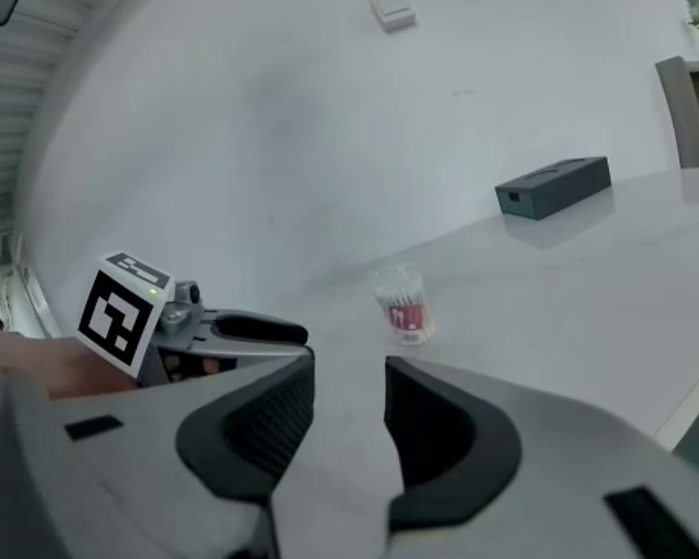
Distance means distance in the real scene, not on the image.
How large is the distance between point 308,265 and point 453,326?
1.481 ft

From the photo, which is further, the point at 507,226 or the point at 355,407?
the point at 507,226

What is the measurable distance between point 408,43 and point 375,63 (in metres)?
0.103

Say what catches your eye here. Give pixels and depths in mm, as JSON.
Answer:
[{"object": "container", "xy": [402, 305], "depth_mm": 239}]

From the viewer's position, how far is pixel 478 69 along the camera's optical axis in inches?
14.96

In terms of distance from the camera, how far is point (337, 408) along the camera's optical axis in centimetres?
22.6

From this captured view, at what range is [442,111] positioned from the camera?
1.442 ft

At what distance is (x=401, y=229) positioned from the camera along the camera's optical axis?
0.565 meters

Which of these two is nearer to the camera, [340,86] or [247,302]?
[340,86]

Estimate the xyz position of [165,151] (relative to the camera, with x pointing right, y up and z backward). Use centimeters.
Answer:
(-60.8, 39.5, -55.4)

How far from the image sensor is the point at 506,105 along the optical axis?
1.334 ft

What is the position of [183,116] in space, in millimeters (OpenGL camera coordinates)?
(-521, 484, -506)

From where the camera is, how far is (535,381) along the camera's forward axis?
0.152 metres

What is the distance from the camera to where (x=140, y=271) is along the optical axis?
0.489ft

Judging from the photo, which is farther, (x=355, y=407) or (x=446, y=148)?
(x=446, y=148)

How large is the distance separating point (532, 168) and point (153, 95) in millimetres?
1204

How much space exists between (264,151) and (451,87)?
0.510 m

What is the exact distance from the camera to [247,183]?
22.30 inches
